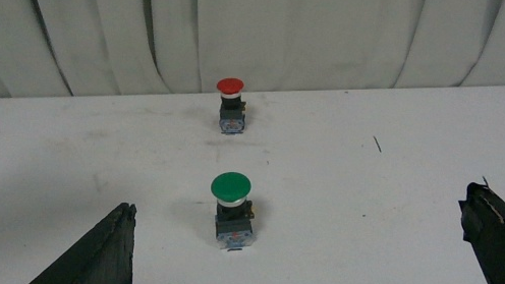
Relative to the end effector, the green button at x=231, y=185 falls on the left.
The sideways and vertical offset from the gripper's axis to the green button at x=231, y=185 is 1 inch left and 7 inches down.
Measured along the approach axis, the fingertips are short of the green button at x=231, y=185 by 9 inches.
